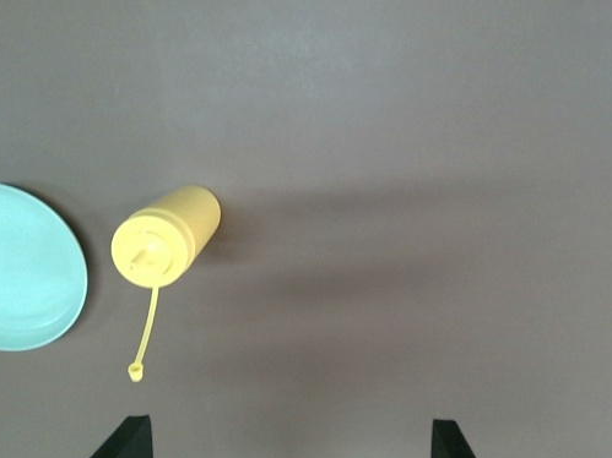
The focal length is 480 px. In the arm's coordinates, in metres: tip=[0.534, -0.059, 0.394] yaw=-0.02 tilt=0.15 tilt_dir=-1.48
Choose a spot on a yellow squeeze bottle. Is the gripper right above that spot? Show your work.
Yellow squeeze bottle: pixel (162, 236)
Where the gripper would land: (309, 219)
Error right in the picture ≈ -0.114 m
Error up in the picture ≈ 0.019 m, after correcting for the viewing angle (in raw pixels, the point is below the landing spot)
Picture right, in the arm's axes = (cos(yaw), sin(yaw)) = (cos(-0.02), sin(-0.02)) = (1.000, -0.020)
Picture up, in the arm's axes = (-sin(yaw), cos(yaw)) = (0.020, 1.000)
Move = error right × picture right + error up × picture up = -0.114 × (1.000, -0.020) + 0.019 × (0.020, 1.000) = (-0.114, 0.021) m
Goal = tip + move = (0.534, -0.059) + (-0.114, 0.021) = (0.420, -0.038) m
Length of the move = √((-0.114)² + 0.021²) = 0.116 m
Lined up (within 0.02 m)? 0.116 ≥ 0.02, so no
